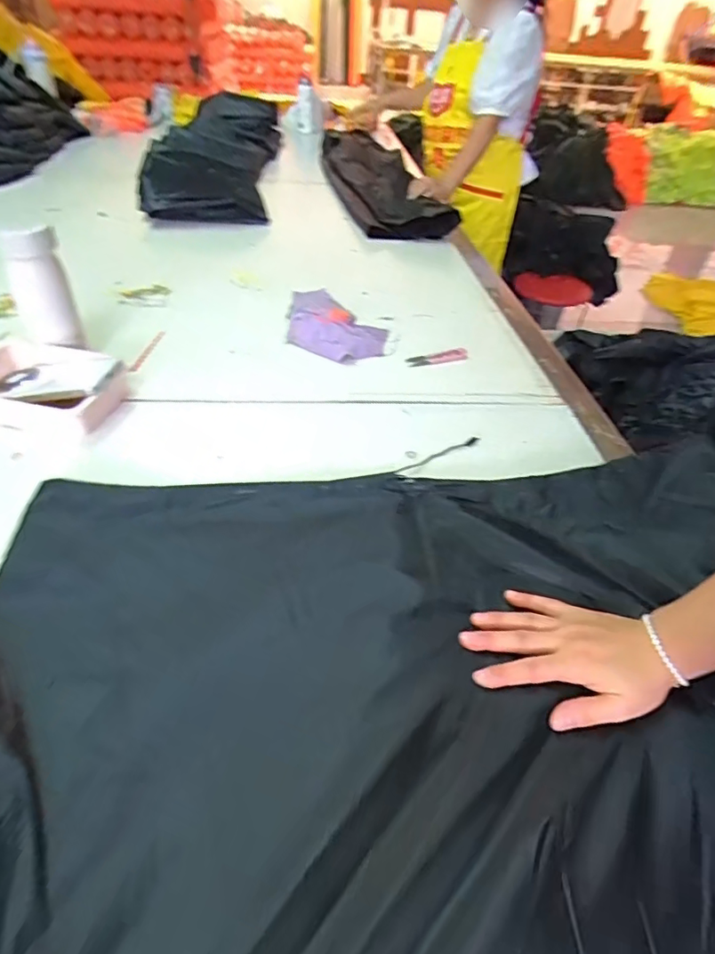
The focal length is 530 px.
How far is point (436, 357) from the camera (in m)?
0.806
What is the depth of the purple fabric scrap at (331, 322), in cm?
85.5
